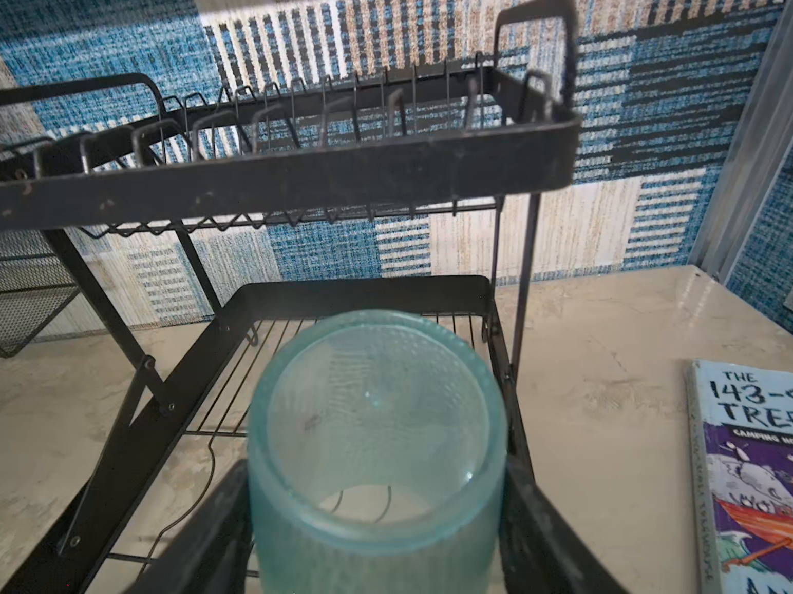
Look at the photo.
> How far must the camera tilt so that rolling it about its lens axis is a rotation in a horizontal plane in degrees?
54
